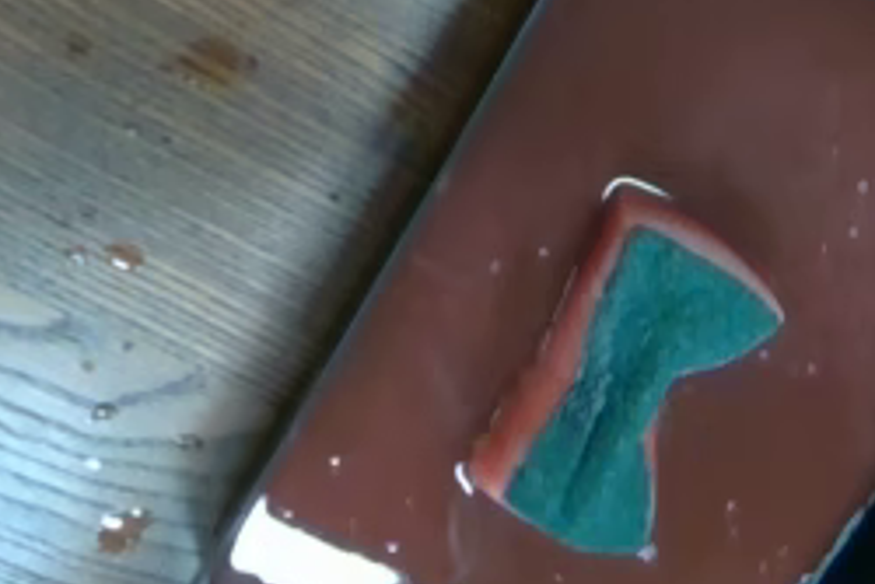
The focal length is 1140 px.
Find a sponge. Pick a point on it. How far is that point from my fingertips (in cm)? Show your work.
Where the fingertips would meet: pixel (428, 544), depth ~ 9.5 cm
Sponge: pixel (670, 312), depth ~ 31.8 cm
Forward = object depth - fingertip depth = 31.8 - 9.5 = 22.3 cm
Right of the fingertips ~ 6.5 cm
Down from the fingertips ~ 1.4 cm
Straight-line distance = sqrt(forward**2 + right**2 + down**2) = sqrt(22.3**2 + 6.5**2 + 1.4**2) = 23.3 cm
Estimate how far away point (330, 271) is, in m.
0.32
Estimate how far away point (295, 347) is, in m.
0.32
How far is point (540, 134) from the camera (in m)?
0.31
